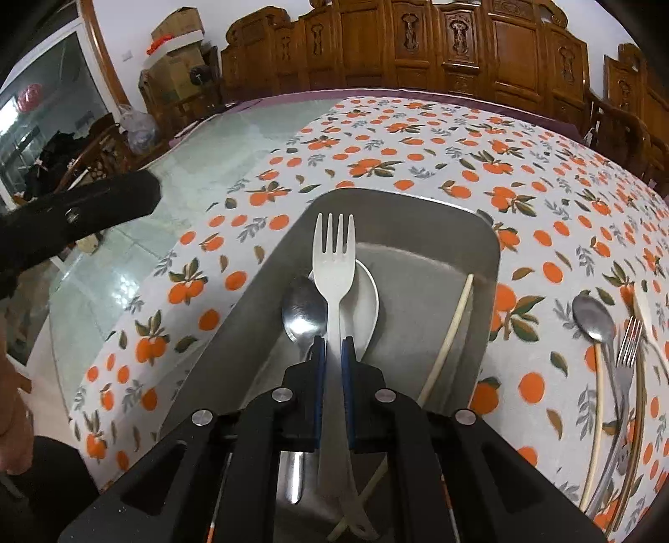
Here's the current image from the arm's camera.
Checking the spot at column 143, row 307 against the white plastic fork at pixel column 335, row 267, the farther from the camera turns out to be the spot at column 143, row 307.
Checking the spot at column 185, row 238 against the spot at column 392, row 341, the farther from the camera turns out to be the spot at column 185, row 238.
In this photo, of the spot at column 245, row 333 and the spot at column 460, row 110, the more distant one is the spot at column 460, row 110.
